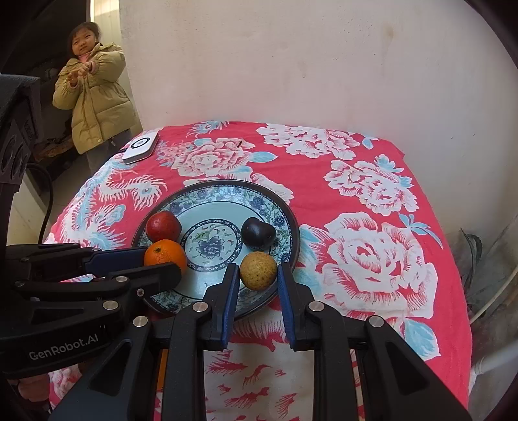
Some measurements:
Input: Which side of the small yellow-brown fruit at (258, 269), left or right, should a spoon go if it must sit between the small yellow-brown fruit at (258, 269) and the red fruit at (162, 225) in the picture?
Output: left
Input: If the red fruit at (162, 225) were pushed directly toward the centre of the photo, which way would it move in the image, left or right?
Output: right
